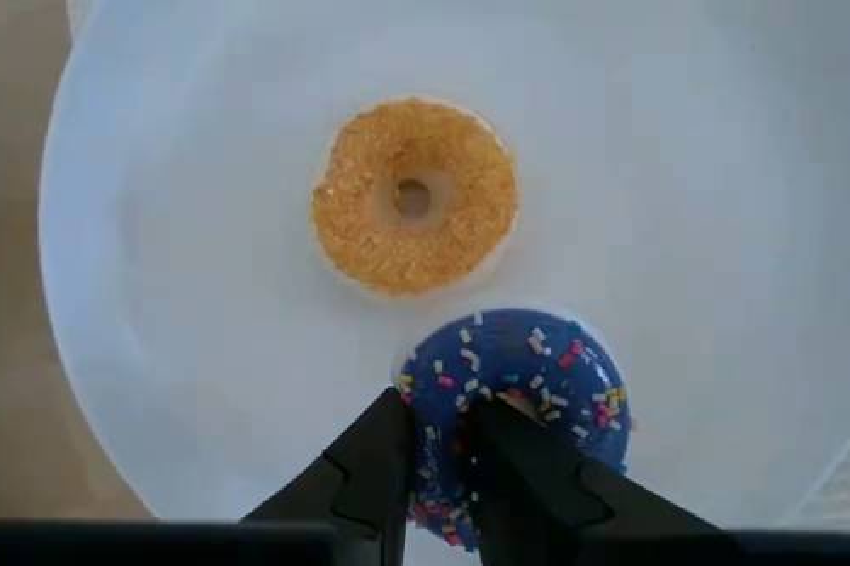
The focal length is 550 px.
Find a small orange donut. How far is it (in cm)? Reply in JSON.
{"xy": [415, 196], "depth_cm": 12.1}
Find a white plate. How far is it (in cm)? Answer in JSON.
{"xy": [697, 118], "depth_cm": 13.2}
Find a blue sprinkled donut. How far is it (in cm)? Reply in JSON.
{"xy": [514, 350], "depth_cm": 9.0}
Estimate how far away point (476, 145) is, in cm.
11.8
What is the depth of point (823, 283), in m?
0.133
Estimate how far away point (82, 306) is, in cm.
13.5
